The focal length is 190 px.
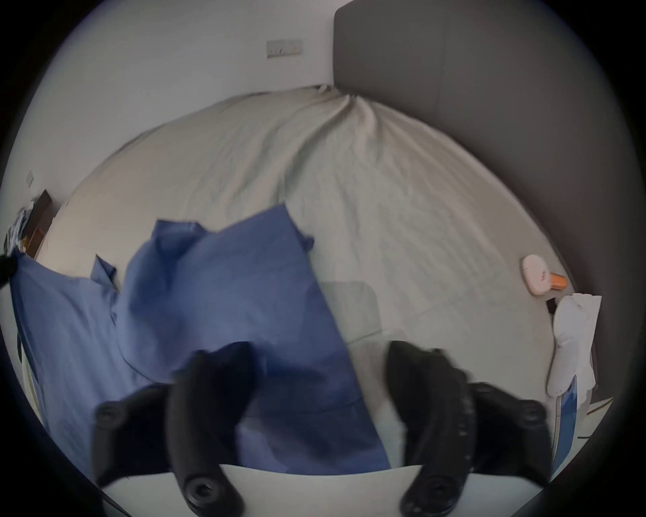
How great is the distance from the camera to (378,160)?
0.761 feet

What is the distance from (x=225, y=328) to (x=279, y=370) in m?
0.044

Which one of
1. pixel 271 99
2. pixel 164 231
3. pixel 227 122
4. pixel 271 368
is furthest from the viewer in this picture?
pixel 271 99

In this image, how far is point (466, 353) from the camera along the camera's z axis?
9.9cm

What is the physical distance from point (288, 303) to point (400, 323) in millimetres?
74

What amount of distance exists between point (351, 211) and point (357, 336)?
0.110 meters

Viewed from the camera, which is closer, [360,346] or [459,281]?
[360,346]

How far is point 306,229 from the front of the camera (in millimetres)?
158

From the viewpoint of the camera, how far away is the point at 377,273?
0.135 meters

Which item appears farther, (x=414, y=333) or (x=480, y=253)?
(x=480, y=253)

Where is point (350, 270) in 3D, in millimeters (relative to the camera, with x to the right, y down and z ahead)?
(20, 8, 137)

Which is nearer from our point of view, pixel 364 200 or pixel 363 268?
pixel 363 268

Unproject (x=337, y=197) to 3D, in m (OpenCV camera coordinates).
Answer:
(0.015, -0.061, 0.182)

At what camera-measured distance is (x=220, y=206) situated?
0.580 feet

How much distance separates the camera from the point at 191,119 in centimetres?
50.4

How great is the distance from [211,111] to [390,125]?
2.296ft

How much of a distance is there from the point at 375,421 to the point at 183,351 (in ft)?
0.434

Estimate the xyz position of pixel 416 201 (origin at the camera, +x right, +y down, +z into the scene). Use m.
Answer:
(0.099, -0.062, 0.183)

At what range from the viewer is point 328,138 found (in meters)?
0.268

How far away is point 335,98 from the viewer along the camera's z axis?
522 mm

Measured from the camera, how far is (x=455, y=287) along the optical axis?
0.416 feet

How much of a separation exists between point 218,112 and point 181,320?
74.3 centimetres

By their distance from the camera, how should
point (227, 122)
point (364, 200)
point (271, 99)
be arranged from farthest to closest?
1. point (271, 99)
2. point (227, 122)
3. point (364, 200)
